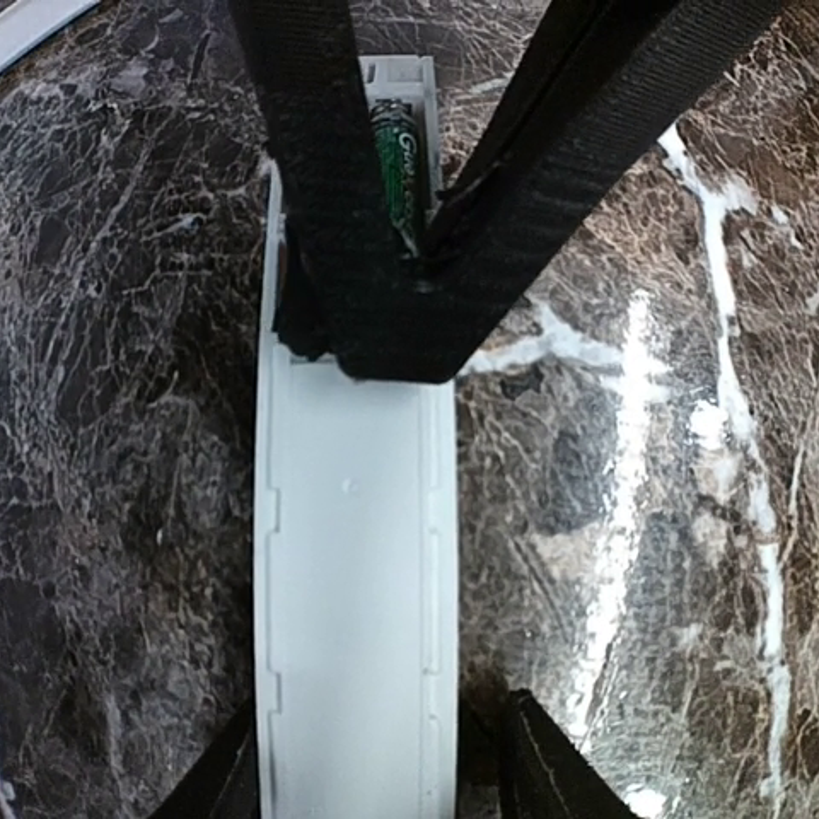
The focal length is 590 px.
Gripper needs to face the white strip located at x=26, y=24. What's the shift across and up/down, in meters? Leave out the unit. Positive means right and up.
(-0.108, 0.142)

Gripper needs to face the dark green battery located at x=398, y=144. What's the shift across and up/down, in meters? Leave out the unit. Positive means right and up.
(0.001, 0.091)

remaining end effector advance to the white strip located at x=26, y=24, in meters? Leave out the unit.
0.102

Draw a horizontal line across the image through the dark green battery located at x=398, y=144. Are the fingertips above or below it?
below

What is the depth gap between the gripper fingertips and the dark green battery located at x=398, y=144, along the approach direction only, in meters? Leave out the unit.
0.040

